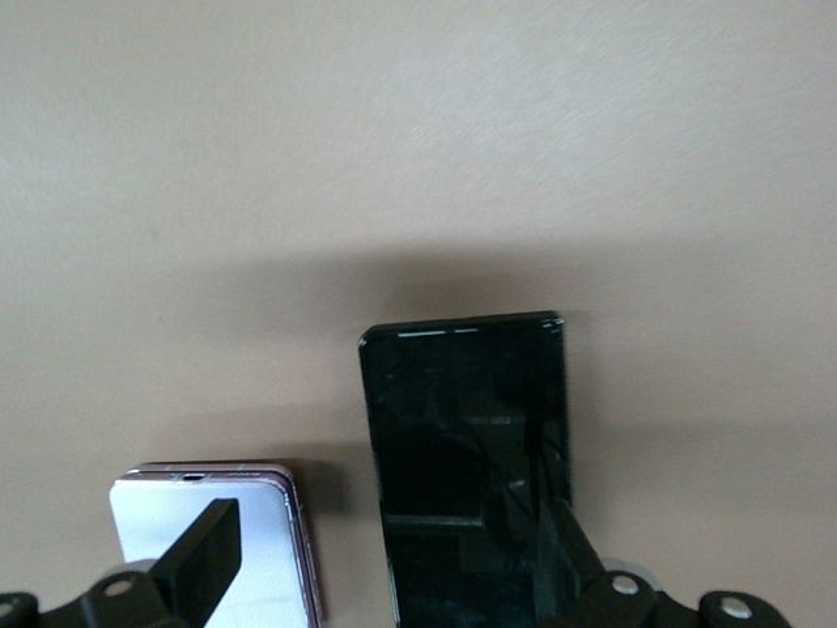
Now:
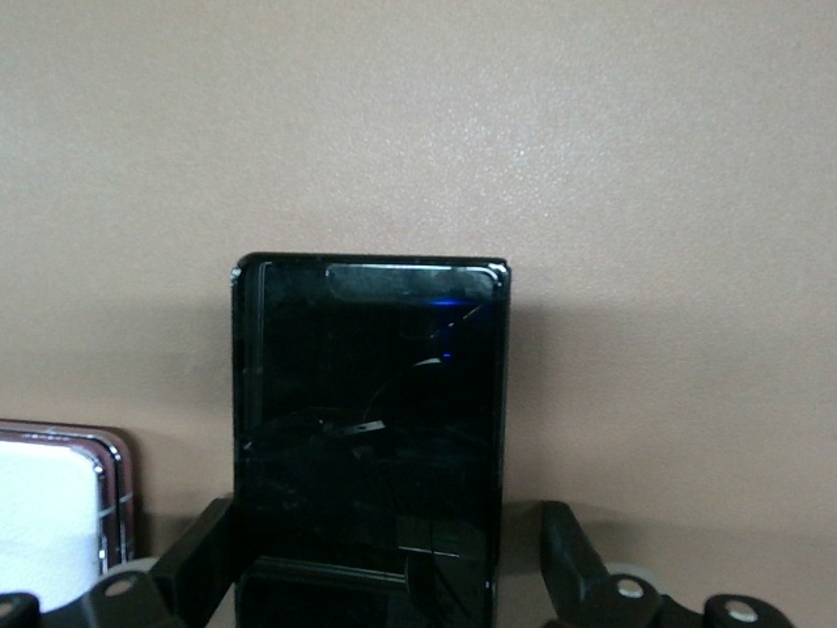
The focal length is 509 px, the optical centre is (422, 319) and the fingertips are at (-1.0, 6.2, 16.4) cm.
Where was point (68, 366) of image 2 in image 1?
[245, 420]
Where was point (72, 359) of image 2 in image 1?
[247, 414]
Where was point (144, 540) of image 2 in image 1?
[313, 530]
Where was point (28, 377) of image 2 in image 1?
[218, 430]
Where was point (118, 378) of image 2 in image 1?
[281, 425]
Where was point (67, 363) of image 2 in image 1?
[243, 418]
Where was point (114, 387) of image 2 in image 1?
[279, 431]
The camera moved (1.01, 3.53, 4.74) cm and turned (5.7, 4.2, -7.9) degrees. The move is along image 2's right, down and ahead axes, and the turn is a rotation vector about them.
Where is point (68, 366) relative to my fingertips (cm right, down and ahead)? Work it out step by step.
In image 1: (245, 420)
Lens distortion: small
Without the rotation = (245, 420) rotated by (-5.7, -4.2, 7.9) degrees = (181, 448)
Disparity in x = 181 - 68 = 113 px
Pixels from centre = 181 - 422 = -241 px
Depth = (focal length × move right - pixels from centre × move ahead) / disparity = (509 × 1.01 - (-241) × 4.74) / 113 = (514.09 - (-1142.34)) / 113 = 1656.43 / 113 = 14.7 cm
Right of the camera ≈ -10.4 cm
Down from the camera ≈ 1.4 cm
From the fingertips = (right, down, depth) - fingertips = (-10.4, 1.4, 14.7) - (-1.0, 6.2, 16.4) = (-9.4, -4.8, -1.7) cm
Is that point where the fingertips would close? no
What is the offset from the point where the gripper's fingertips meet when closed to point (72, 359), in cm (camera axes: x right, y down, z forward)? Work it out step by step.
In image 1: (247, 414)
Lens distortion: small
Without the rotation = (247, 414) rotated by (-5.7, -4.2, 7.9) degrees = (184, 442)
Disparity in x = 184 - 72 = 112 px
Pixels from centre = 184 - 422 = -238 px
Depth = (focal length × move right - pixels from centre × move ahead) / disparity = (509 × 1.01 - (-238) × 4.74) / 112 = (514.09 - (-1128.12)) / 112 = 1642.21 / 112 = 14.7 cm
Right of the camera ≈ -10.3 cm
Down from the camera ≈ 1.1 cm
From the fingertips = (right, down, depth) - fingertips = (-10.3, 1.1, 14.7) - (-1.0, 6.2, 16.4) = (-9.3, -5.1, -1.7) cm
Is that point where the fingertips would close? no
